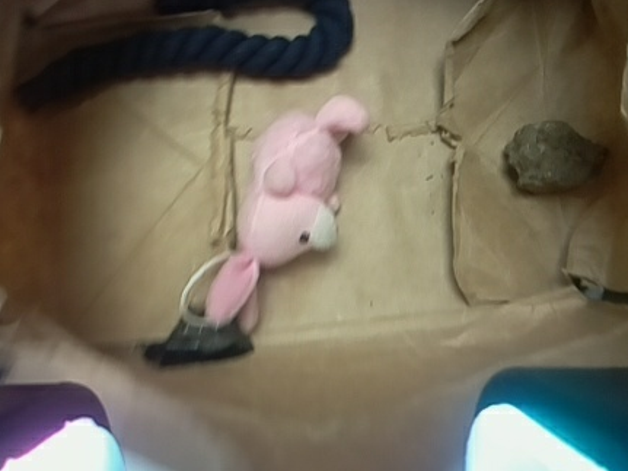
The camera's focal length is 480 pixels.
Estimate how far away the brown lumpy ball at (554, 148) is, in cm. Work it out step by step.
Actual size ~ 3.1 cm
Edges: (554, 121), (554, 193)
Apparent size = 193 - 121 = 72 px
Depth = focal length * actual size / apparent size = 480 * 3.1 / 72 = 20.7 cm
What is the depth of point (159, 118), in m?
0.22
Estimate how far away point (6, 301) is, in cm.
10.3
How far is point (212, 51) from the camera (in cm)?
20.9
